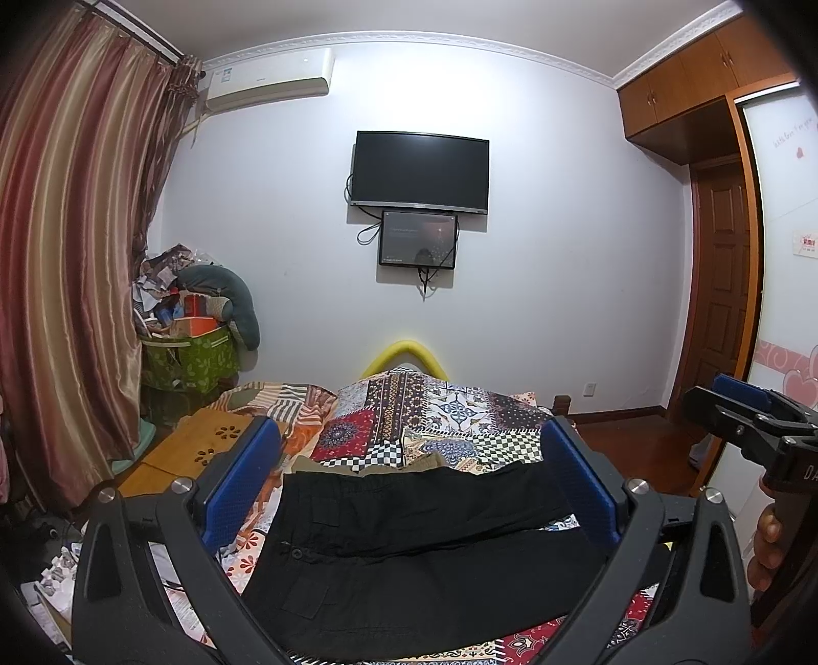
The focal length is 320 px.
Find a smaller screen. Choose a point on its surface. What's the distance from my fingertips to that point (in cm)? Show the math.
Where the fingertips would meet: pixel (410, 412), depth ≈ 13.1 cm
Smaller screen: pixel (417, 239), depth ≈ 157.7 cm
Ahead = object depth - fingertip depth = 157.7 - 13.1 = 144.6 cm
Right of the fingertips ≈ 3.1 cm
Down from the fingertips ≈ -50.5 cm
Distance = √(ahead² + right² + down²) = √(144.6² + 3.1² + (-50.5)²) = 153.2 cm
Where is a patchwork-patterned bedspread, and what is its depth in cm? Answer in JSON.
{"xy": [450, 419], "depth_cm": 86.2}
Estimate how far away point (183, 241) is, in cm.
157.6
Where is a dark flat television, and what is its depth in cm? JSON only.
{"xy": [419, 171], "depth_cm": 150.7}
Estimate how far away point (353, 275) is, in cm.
168.0
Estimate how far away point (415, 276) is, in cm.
169.1
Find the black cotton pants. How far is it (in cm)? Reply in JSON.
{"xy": [424, 552], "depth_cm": 38.5}
